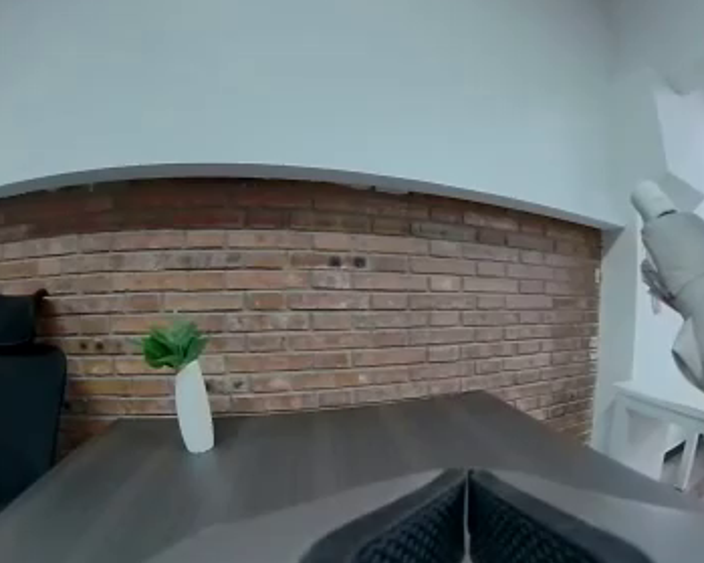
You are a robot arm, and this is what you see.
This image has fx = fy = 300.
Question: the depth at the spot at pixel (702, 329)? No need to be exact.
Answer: The depth is 12 centimetres.

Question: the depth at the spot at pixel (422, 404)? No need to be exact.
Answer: The depth is 89 centimetres.

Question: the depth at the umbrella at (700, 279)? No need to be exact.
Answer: The depth is 13 centimetres.

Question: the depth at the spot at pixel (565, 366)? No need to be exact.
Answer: The depth is 103 centimetres.

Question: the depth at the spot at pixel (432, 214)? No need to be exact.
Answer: The depth is 100 centimetres.

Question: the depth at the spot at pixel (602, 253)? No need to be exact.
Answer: The depth is 106 centimetres.

